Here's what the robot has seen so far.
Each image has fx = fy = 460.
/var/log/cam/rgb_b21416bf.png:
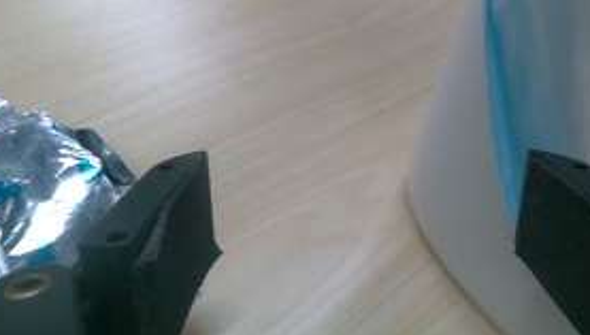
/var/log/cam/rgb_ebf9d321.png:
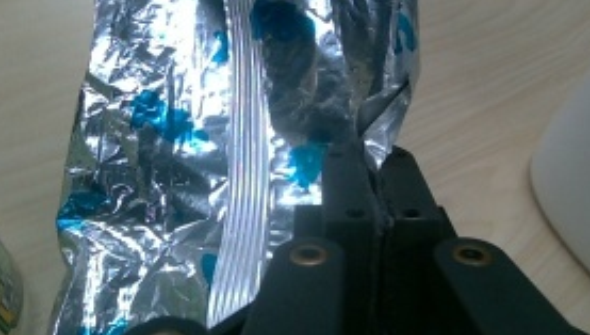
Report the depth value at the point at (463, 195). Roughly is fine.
It's about 9 inches away.

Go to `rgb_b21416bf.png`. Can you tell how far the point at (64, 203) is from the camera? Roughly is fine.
The point at (64, 203) sits about 8 inches away.

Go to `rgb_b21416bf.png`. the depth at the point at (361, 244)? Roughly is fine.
I'd estimate 8 inches.

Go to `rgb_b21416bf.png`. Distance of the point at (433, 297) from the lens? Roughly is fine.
Close to 8 inches.

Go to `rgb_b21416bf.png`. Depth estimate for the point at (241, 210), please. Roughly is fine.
Roughly 8 inches from the viewpoint.

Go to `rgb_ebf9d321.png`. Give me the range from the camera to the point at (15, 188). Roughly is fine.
I'd estimate 8 inches.

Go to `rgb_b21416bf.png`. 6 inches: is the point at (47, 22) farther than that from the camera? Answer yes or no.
Yes.

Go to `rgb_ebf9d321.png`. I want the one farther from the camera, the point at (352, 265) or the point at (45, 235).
The point at (45, 235) is further.

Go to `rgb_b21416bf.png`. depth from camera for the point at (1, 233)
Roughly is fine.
8 inches.

